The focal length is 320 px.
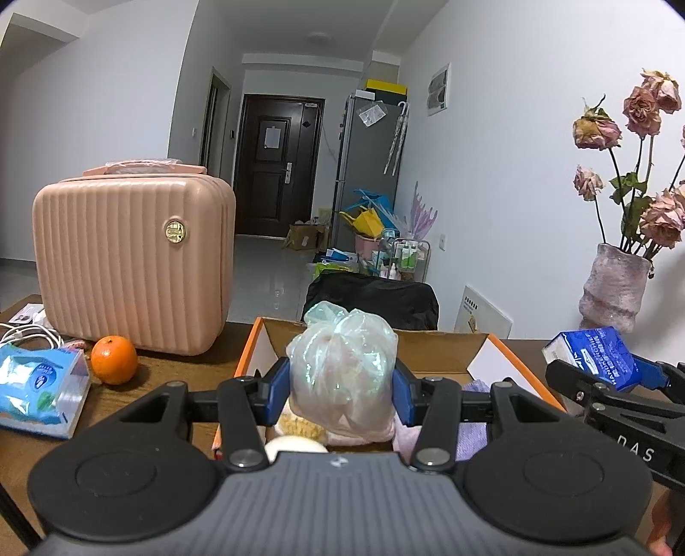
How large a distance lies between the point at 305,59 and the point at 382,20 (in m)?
1.585

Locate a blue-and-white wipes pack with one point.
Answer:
(37,385)

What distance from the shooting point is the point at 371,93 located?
2533 millimetres

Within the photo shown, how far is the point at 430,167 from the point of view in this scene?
2.040m

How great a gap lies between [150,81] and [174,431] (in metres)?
2.899

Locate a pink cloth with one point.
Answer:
[407,437]

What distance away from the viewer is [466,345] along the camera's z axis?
0.429 m

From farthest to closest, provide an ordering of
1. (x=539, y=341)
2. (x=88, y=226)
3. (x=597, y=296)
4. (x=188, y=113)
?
(x=188, y=113) > (x=539, y=341) > (x=597, y=296) > (x=88, y=226)

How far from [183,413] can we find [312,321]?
0.082m

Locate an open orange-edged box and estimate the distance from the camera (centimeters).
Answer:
(488, 347), 41.7 centimeters

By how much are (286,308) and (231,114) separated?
287.3 centimetres

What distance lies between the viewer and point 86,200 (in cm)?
29.0

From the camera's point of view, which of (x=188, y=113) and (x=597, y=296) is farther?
(x=188, y=113)

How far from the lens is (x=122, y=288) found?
0.334 meters

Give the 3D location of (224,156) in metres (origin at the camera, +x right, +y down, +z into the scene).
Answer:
(-1.482, -1.646, 3.645)

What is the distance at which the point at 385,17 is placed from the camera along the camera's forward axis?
88.06 inches

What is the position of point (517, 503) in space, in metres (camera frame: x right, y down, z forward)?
(0.031, 0.039, 0.041)

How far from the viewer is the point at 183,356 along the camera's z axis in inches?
15.60

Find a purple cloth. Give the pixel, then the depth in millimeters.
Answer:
(473, 437), 267 millimeters

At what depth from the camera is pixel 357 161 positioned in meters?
2.743

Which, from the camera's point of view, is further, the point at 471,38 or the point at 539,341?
the point at 471,38

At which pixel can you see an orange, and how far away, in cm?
(114, 359), 29.3 cm

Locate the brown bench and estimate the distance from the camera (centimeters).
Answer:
(171,371), 36.0 centimeters
